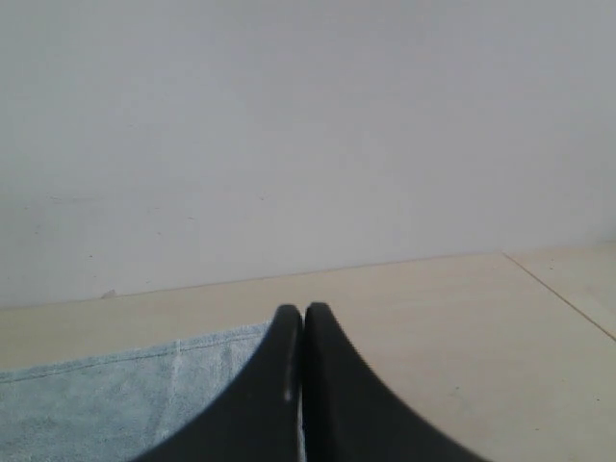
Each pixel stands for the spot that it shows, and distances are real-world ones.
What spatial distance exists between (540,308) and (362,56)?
37.5 centimetres

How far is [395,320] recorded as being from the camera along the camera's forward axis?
0.567 meters

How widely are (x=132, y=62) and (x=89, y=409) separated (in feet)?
1.280

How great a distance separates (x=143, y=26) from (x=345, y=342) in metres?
0.567

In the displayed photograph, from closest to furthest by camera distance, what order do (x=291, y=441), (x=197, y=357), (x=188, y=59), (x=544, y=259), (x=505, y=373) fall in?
(x=291, y=441) → (x=505, y=373) → (x=197, y=357) → (x=188, y=59) → (x=544, y=259)

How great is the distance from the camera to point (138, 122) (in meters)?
0.609

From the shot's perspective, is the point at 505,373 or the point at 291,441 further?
the point at 505,373

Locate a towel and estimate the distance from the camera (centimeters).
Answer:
(95,405), 45.8 centimeters

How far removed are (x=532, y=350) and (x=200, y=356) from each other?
0.350m

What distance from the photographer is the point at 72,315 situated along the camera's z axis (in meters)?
0.641

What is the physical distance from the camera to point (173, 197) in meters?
0.648

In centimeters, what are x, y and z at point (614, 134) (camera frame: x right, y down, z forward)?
(43.3, -10.8, 67.3)

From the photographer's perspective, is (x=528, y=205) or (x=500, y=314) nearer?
(x=500, y=314)

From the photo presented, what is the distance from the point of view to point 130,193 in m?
0.641

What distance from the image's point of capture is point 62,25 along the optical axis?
55.8cm

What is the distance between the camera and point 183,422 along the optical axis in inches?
16.80

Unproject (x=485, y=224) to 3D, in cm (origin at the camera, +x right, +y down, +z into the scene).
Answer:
(26.6, 2.0, 70.7)

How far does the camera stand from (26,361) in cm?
54.2
